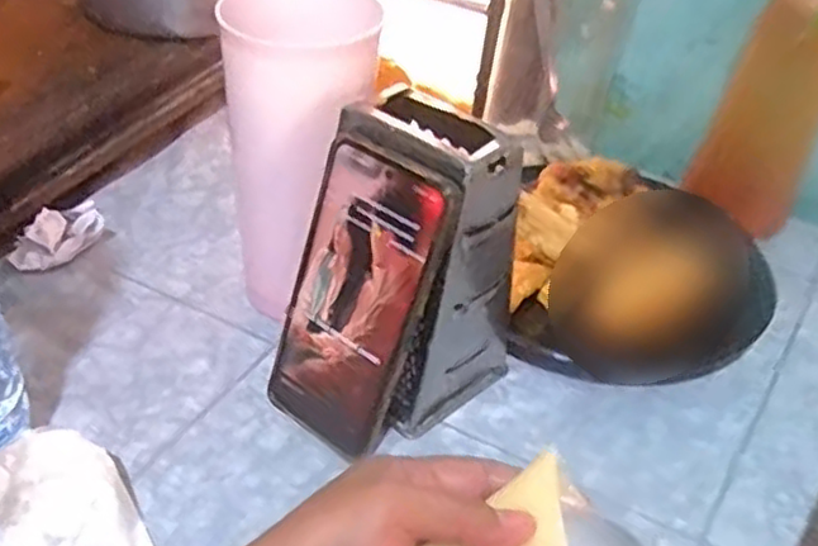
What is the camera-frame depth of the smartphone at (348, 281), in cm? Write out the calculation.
Opposite edges: (400, 166), (324, 443)
Physical span parallel to the image plane ~ 15.4 cm
Span in pixels = sqrt((400 - 324)**2 + (443 - 166)**2) = 287 px
Focal length ~ 810 px
Distance from the camera = focal length * physical span / span in pixels = 810 * 15.4 / 287 = 43.5 cm
